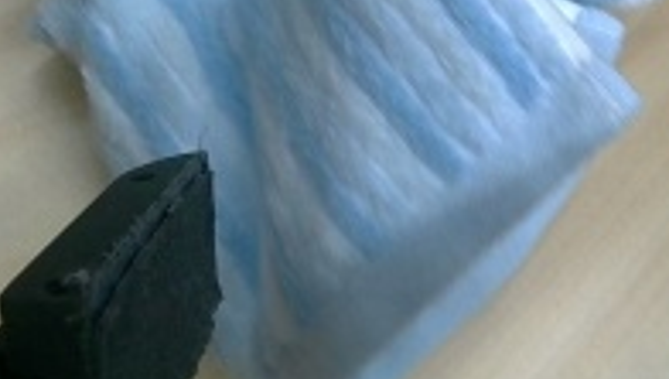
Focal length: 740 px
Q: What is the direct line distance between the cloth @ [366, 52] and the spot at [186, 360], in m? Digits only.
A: 0.063
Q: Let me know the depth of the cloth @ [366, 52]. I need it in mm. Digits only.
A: 130
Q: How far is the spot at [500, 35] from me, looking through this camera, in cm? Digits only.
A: 12.3
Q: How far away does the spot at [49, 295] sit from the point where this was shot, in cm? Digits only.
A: 6.9
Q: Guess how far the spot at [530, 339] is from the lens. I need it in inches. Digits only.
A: 7.6
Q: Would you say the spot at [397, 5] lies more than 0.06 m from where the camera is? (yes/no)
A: Yes
